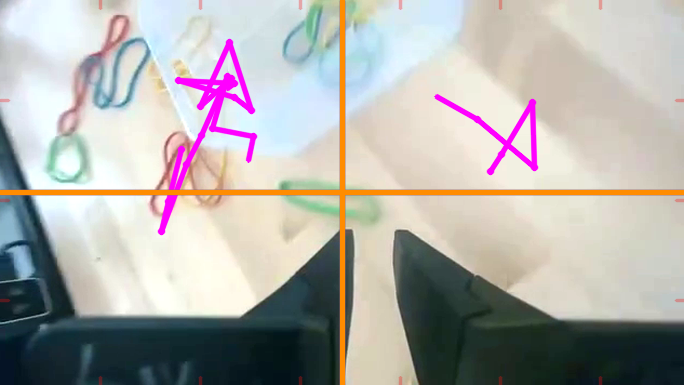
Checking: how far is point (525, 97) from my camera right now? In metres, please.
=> 0.222 metres.
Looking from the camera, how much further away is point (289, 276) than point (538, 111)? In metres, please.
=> 0.048 metres.
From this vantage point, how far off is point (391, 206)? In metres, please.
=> 0.245 metres.
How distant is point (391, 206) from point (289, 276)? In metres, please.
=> 0.095 metres.
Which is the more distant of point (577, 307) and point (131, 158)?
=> Point (131, 158).
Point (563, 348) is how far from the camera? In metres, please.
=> 0.038 metres.
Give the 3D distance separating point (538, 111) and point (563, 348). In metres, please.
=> 0.217 metres.
